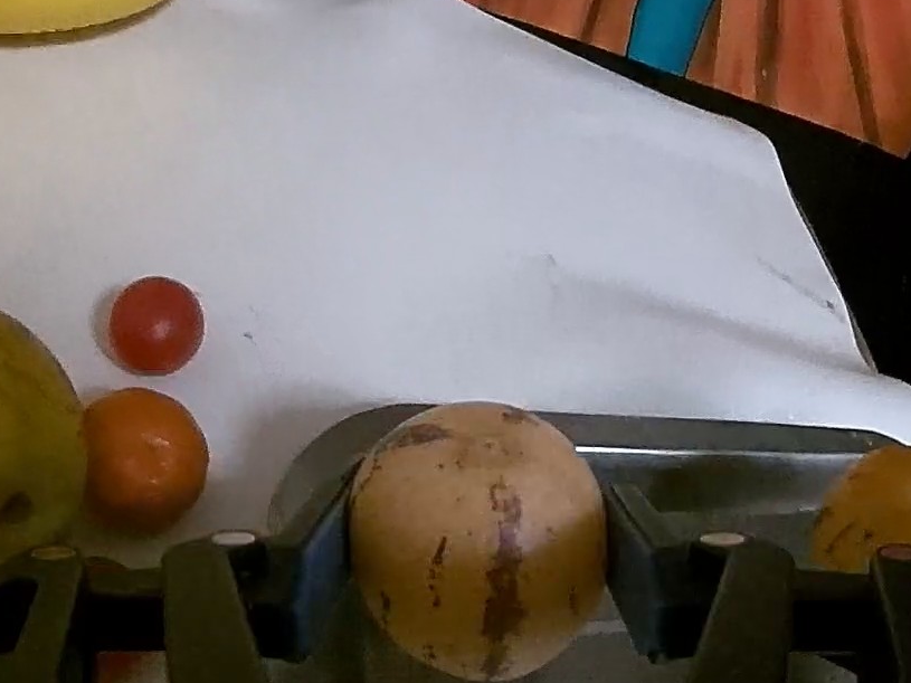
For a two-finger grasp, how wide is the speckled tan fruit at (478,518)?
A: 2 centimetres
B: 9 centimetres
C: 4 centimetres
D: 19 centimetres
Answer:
C
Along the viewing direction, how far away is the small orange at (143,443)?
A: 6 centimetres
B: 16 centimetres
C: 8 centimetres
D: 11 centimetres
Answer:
B
